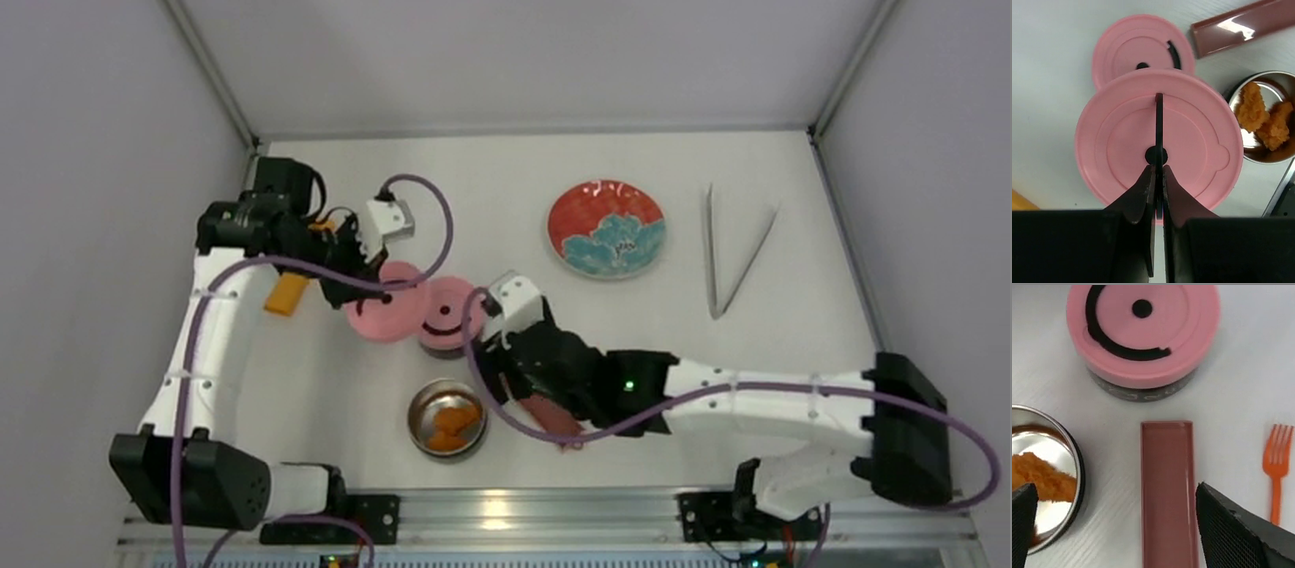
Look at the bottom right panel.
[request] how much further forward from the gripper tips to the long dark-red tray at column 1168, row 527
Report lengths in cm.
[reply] 5.6 cm
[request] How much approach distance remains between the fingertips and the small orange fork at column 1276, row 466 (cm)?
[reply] 10.1 cm
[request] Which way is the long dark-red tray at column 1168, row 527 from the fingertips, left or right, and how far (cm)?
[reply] Right 4.4 cm
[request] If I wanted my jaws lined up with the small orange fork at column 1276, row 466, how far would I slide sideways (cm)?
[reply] Right 14.3 cm
